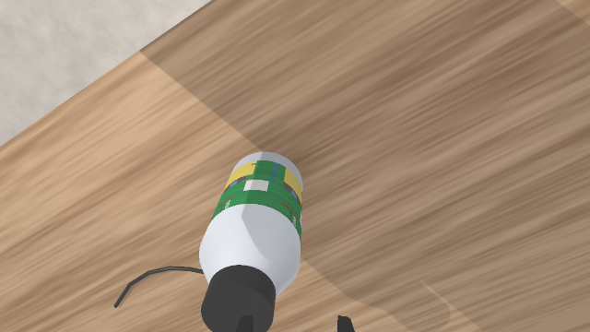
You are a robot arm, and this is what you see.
**What's the 3D distance the bottle seen at (252, 243) to the spot at (338, 49)?
[A] 12.6 cm [B] 48.7 cm [C] 19.8 cm [D] 31.1 cm**
A

**Between the spot at (276, 185) and the spot at (195, 138), how far is it?
[A] 26.6 cm [B] 7.3 cm [C] 14.0 cm [D] 3.8 cm**
B

**which of the bottle seen at (252, 243) and the spot at (276, 185) does the camera see from farther away
[A] the spot at (276, 185) [B] the bottle seen at (252, 243)**
A

**distance from camera to the spot at (195, 138)?
[A] 14.7 cm [B] 8.4 cm [C] 25.8 cm [D] 45.3 cm**
C

